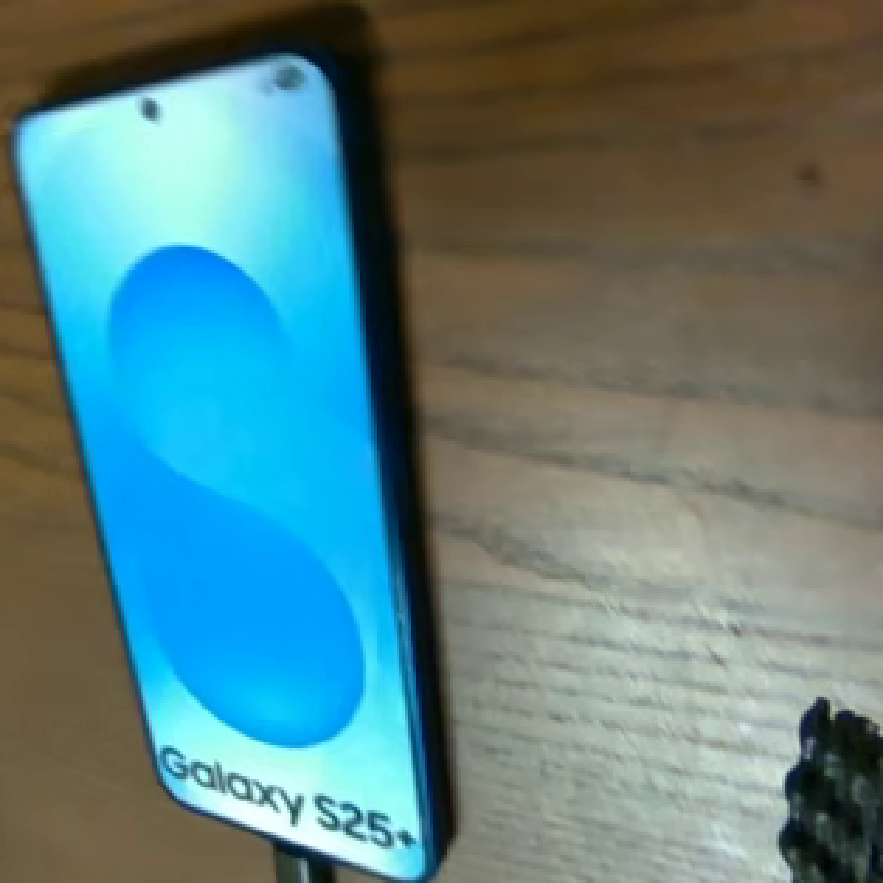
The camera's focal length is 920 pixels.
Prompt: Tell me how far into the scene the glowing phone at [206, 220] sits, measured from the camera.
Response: 0.153 m

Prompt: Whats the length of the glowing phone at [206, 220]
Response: 0.155 m

